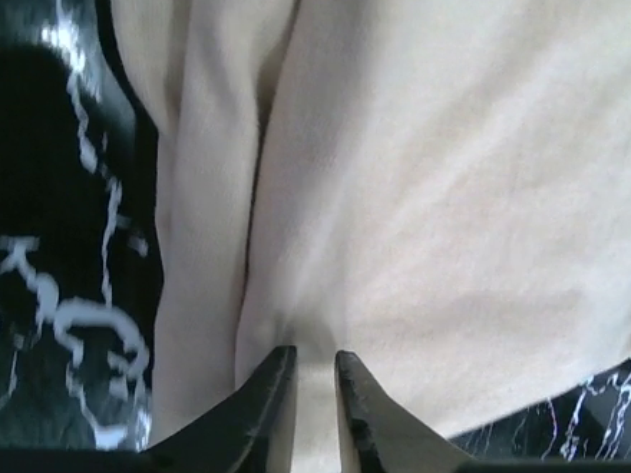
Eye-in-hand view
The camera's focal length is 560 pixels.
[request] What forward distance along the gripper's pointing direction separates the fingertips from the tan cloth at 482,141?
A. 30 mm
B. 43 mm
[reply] B
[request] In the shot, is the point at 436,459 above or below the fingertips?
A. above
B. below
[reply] B
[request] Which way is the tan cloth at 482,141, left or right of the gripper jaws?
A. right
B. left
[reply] A
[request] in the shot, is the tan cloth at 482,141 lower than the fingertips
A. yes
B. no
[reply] B
